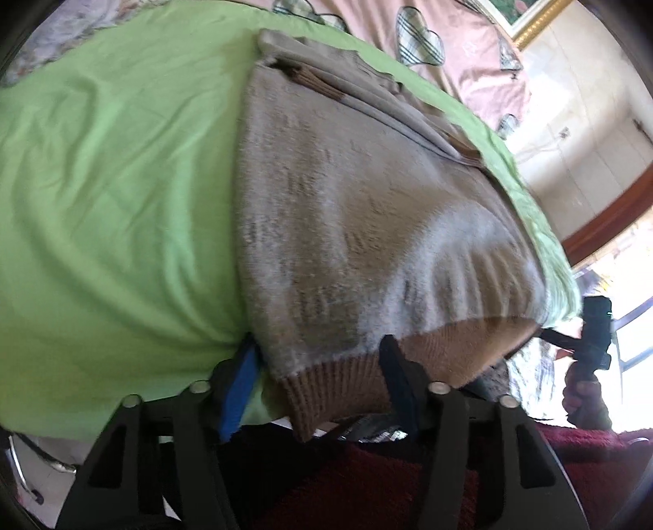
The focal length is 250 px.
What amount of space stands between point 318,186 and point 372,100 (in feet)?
0.695

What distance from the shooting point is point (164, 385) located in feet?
0.278

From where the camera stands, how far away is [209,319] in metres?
0.103

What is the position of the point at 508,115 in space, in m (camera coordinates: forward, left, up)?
(0.630, -0.735, 0.624)

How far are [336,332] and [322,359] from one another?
1.5cm

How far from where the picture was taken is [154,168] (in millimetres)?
111

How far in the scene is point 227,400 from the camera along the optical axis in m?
0.070

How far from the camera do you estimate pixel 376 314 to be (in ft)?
0.431

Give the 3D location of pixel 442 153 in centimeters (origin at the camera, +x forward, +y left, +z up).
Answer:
(33.8, -19.5, 19.5)

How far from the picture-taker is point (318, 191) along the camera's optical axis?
0.506ft

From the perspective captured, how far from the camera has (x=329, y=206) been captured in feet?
0.500

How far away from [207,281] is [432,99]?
0.711 metres

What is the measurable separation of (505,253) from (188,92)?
15.33 inches

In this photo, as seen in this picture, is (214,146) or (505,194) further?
(505,194)

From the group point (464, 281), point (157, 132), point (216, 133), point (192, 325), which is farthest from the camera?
point (464, 281)

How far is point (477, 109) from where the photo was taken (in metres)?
0.623

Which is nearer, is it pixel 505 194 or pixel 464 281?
pixel 464 281

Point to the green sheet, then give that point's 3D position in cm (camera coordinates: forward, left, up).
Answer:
(114, 195), at (9.4, 10.7, 4.1)

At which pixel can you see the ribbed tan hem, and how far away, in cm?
[338, 387], 11.9 cm
